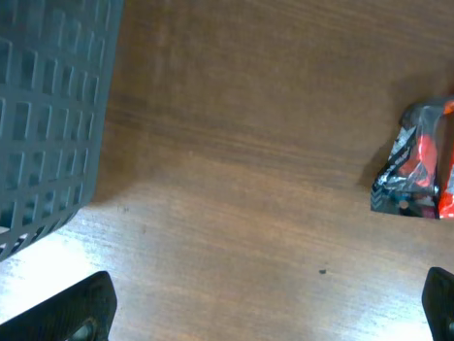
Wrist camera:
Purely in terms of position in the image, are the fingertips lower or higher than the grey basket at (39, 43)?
lower
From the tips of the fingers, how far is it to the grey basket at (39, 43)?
roughly 10 inches
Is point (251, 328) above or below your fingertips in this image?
below
